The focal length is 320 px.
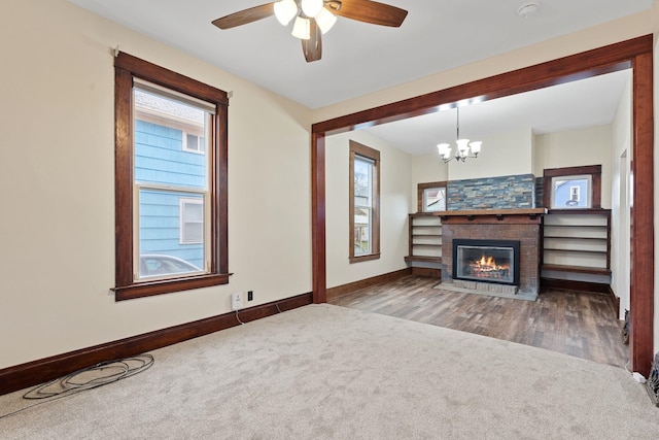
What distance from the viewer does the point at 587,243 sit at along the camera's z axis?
16.9 feet

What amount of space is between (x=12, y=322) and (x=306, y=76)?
3.11 meters

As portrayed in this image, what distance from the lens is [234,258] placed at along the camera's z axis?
3.33 meters

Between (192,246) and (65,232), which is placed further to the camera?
(192,246)

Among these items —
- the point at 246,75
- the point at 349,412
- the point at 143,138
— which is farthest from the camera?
the point at 246,75

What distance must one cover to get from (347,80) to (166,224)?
7.71 ft

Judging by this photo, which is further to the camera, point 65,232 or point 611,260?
point 611,260

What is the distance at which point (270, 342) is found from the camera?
9.35ft

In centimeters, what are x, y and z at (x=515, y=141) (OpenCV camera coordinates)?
(317, -134, 539)

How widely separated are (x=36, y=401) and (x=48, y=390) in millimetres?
130

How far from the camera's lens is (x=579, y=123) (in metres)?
4.93

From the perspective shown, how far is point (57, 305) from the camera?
7.16 ft

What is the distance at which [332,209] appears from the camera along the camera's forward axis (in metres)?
4.82

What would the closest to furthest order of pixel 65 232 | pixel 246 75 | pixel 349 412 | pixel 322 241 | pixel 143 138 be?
pixel 349 412 → pixel 65 232 → pixel 143 138 → pixel 246 75 → pixel 322 241

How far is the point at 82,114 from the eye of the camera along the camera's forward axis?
232cm

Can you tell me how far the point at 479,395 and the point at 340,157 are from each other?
3.76 metres

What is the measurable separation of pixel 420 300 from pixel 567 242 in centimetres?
286

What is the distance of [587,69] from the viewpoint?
2.47 m

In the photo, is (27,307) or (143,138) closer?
(27,307)

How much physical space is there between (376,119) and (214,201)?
2028 millimetres

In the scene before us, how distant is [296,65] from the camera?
3.12m

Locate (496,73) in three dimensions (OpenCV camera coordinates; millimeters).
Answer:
(1525, -1333, 2875)

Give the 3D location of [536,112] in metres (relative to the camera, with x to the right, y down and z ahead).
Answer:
(2.97, -1.53, 4.52)
